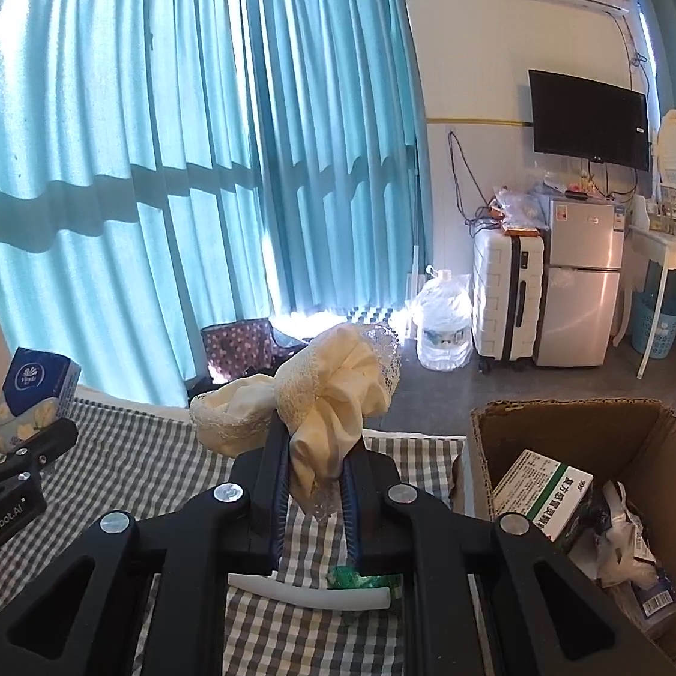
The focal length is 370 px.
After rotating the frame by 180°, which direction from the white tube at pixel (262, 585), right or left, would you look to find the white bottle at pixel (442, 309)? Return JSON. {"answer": "left"}
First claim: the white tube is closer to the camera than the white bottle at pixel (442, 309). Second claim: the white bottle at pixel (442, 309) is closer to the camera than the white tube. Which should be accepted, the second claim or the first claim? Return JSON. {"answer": "the first claim"}
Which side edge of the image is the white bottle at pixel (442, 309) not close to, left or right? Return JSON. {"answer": "left"}
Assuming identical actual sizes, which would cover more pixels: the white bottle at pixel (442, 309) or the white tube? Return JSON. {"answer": "the white tube"}
